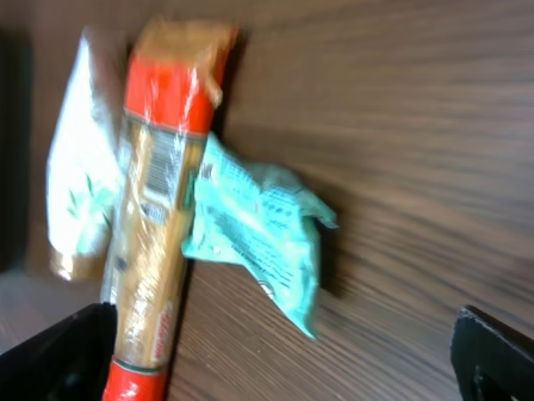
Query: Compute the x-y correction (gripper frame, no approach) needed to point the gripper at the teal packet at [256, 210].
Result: 0.5 inches left, 0.9 inches down
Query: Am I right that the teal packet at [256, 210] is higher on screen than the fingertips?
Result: yes
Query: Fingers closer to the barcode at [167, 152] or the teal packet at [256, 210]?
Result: the teal packet
